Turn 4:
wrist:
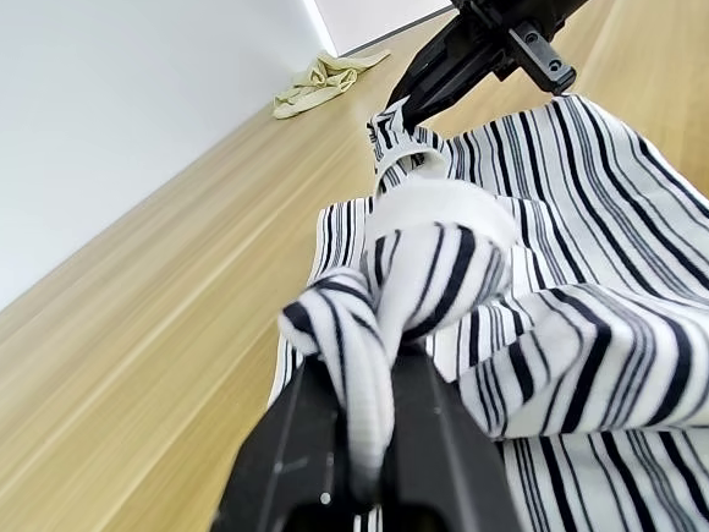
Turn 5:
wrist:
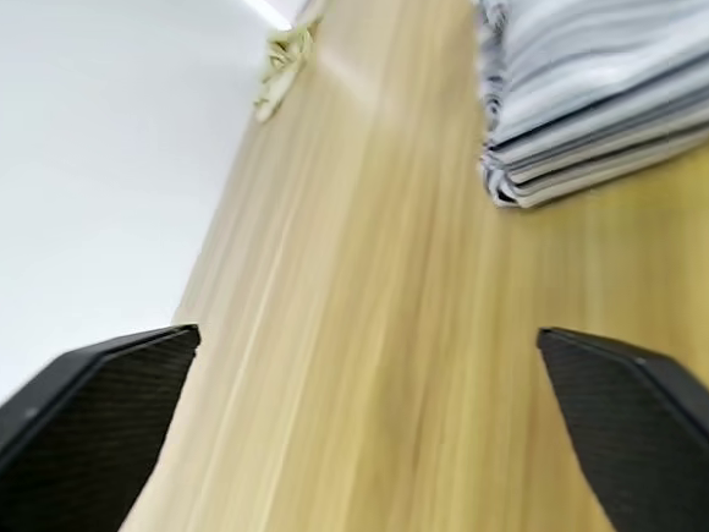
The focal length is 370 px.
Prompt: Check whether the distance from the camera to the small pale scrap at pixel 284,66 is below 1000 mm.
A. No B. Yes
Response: B

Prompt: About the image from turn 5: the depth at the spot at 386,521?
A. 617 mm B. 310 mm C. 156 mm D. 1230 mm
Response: C

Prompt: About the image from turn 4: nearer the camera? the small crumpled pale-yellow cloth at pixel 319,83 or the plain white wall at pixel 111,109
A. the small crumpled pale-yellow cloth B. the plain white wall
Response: B

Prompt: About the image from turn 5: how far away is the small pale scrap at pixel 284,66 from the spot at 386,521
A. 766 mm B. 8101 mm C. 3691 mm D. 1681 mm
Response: A

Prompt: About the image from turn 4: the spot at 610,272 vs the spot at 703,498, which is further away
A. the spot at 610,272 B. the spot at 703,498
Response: A

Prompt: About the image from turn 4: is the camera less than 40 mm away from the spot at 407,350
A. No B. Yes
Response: A

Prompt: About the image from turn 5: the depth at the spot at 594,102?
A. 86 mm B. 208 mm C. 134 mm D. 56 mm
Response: C

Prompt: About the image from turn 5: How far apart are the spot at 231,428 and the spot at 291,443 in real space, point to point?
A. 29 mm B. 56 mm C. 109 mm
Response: C

